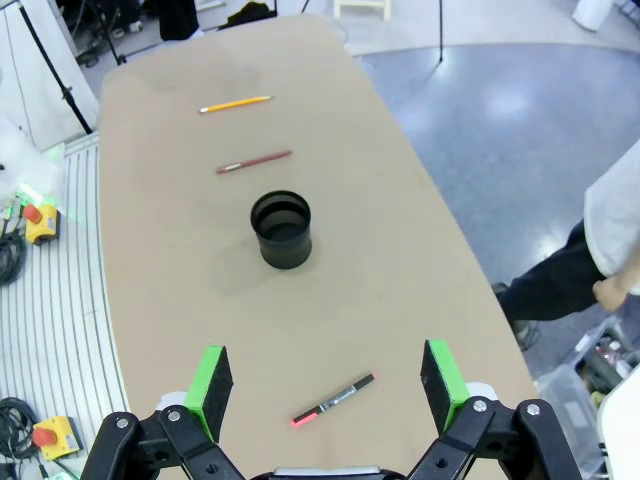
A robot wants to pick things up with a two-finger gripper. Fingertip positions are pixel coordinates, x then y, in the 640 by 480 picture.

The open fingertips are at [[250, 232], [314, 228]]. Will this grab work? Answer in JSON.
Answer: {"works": true}

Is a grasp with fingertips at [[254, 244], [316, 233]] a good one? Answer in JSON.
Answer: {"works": true}

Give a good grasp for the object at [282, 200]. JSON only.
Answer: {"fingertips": [[254, 242], [313, 231]]}

